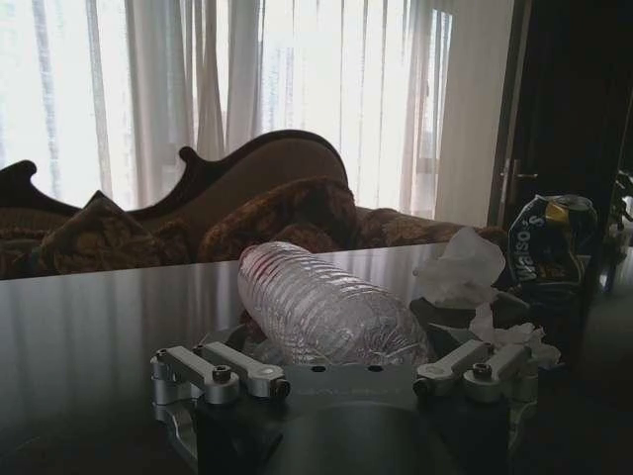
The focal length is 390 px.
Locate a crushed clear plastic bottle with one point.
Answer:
(326, 312)

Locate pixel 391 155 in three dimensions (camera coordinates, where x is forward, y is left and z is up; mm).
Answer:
(2858, -545, 621)

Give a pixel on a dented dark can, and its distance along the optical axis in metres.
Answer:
[550,237], 0.398 metres

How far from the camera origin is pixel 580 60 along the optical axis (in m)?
2.012

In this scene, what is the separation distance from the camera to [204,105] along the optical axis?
2130 millimetres

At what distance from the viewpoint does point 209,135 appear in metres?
2.164

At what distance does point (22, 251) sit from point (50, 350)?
112.0 cm

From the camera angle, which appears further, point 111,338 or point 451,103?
point 451,103

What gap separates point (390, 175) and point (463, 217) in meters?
0.743

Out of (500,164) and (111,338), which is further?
(500,164)

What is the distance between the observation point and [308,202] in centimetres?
157.7

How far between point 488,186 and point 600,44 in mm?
931

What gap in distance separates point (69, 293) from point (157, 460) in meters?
0.227

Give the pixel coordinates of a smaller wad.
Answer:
[509, 335]

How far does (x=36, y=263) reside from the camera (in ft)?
3.564

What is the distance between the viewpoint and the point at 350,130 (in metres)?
2.644

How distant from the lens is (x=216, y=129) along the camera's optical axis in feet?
7.121

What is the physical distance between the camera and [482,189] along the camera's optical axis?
2.183 metres

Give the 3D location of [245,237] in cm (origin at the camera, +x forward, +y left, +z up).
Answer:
(145.6, 26.7, 0.8)

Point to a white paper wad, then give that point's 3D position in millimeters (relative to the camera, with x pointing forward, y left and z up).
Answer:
(461, 268), at (357, -133, -26)

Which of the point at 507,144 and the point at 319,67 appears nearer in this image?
the point at 507,144
